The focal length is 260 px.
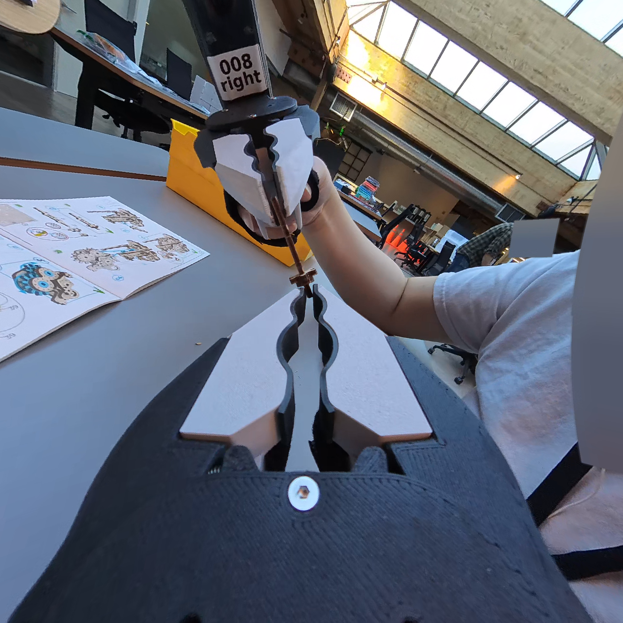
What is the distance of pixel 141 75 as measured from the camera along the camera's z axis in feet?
6.45

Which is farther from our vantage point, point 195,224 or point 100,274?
point 195,224

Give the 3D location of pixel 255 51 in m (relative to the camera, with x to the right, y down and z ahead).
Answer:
(-0.041, -0.192, 0.193)

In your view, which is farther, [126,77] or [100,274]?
[126,77]

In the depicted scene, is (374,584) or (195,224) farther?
(195,224)

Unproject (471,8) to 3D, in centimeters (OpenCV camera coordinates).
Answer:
(186.0, -351.8, 303.6)

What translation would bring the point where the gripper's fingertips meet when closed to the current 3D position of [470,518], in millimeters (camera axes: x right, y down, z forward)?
(29, 51, -106)

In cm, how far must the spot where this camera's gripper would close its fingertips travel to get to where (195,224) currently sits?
33.0

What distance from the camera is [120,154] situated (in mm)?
473

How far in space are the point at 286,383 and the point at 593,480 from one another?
0.882 feet

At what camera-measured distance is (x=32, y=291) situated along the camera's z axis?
17.3 centimetres

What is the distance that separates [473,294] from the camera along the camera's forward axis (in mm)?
341

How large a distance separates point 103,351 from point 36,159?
12.48 inches

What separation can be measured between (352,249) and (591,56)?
16.289 ft

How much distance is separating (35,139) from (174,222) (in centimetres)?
20.4

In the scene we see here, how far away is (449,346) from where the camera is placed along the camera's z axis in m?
2.91

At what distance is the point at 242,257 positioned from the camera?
0.40 metres

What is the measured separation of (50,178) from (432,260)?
5.44m

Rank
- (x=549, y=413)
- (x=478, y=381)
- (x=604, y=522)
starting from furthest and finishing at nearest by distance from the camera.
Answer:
(x=478, y=381), (x=549, y=413), (x=604, y=522)

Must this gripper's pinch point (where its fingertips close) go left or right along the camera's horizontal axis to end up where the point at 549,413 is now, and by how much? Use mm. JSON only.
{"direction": "right", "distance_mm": 214}

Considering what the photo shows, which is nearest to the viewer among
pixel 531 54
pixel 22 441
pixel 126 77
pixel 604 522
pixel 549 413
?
pixel 22 441

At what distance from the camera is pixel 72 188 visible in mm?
305

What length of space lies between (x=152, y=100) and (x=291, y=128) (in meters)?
2.41

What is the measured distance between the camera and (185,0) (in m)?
0.16

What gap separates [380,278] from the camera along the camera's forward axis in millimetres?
374

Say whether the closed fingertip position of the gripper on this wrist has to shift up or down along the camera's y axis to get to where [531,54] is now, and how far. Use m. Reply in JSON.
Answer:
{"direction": "up", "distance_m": 3.007}

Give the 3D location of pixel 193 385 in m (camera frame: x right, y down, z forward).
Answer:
(-0.035, 0.022, 0.077)
